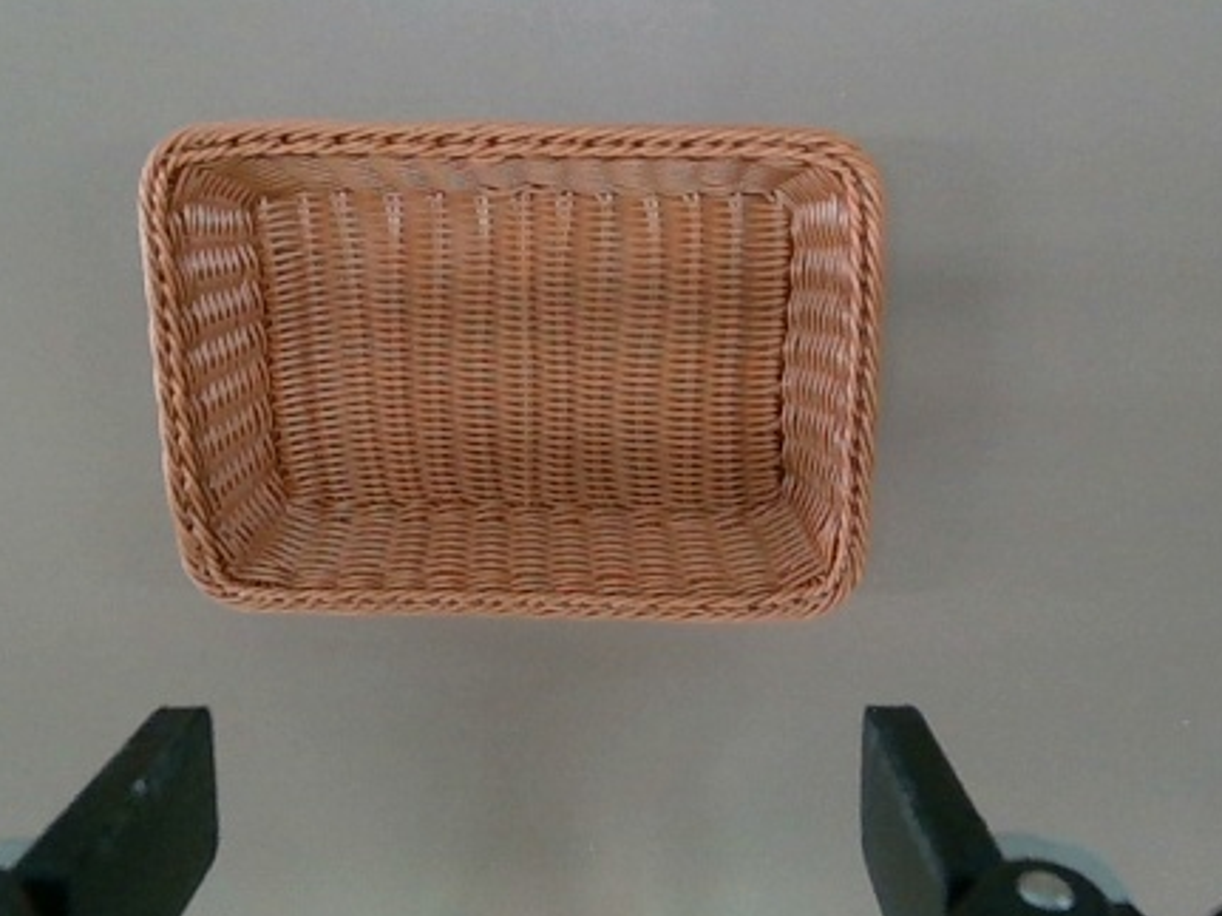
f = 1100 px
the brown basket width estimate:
23.7 cm.
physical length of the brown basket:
33.7 cm.
